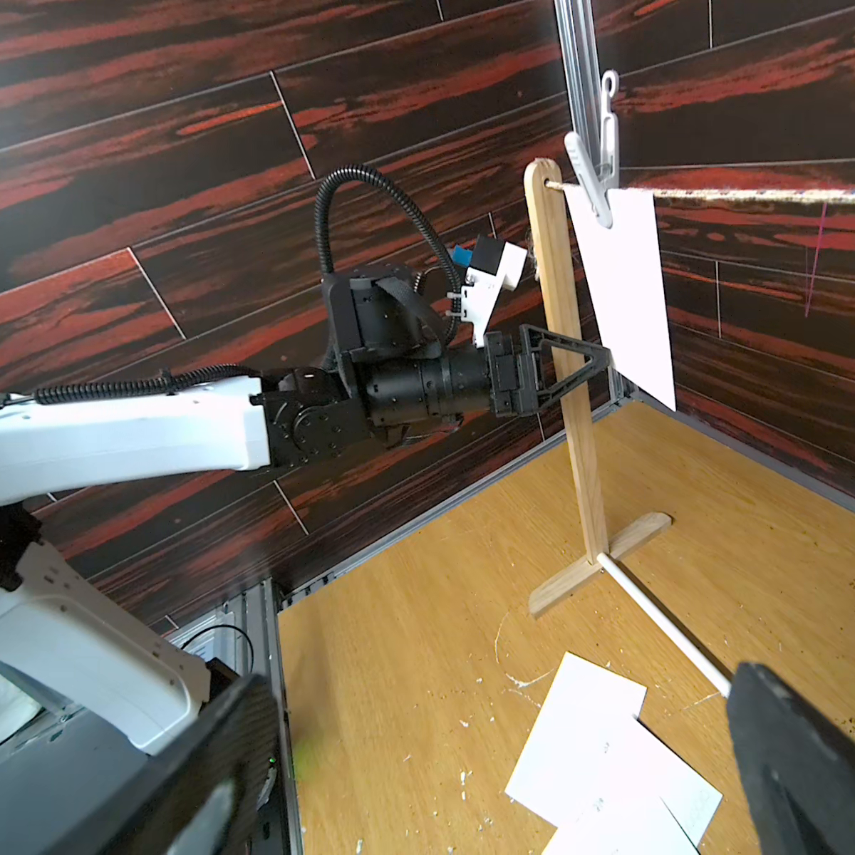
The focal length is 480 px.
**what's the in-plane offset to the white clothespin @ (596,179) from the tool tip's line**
Right 6.5 centimetres / up 8.1 centimetres

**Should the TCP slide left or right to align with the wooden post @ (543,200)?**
Right

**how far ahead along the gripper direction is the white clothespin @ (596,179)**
Roughly 28.6 centimetres

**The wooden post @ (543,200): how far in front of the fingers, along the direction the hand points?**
Roughly 34.5 centimetres

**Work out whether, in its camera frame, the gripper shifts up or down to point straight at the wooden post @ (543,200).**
Up

